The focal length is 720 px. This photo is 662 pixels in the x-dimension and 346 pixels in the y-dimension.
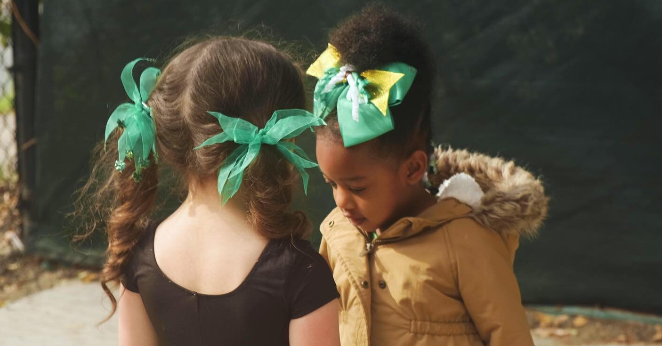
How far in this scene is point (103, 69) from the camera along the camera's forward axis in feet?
13.6

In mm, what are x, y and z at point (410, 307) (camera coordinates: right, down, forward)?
(232, 391, 2080)

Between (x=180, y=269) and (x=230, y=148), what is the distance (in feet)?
1.00

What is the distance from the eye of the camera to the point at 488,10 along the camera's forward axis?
11.5 feet

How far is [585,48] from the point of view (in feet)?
11.2

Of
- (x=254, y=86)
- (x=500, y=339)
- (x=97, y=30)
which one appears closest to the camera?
(x=254, y=86)

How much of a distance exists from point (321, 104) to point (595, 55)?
1.92m

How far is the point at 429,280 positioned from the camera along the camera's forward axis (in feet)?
6.68

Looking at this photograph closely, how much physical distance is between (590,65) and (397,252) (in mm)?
1824

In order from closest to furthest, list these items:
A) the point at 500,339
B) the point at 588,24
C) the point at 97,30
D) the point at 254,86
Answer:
the point at 254,86, the point at 500,339, the point at 588,24, the point at 97,30

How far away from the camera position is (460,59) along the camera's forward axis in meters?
3.59

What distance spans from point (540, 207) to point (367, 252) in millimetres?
544

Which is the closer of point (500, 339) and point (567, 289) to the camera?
point (500, 339)

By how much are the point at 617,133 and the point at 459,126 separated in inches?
29.9

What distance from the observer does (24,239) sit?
15.1 feet

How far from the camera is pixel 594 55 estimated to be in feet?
11.2

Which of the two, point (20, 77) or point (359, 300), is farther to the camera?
point (20, 77)

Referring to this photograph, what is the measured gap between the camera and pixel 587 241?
11.9 feet

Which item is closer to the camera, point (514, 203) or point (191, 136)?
point (191, 136)

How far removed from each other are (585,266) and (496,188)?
5.66 ft

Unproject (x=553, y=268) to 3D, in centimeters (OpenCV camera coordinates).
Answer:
(115, 49, 369)

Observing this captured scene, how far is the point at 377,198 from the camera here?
2087mm

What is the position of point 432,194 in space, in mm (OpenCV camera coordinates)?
(329, 70, 2319)
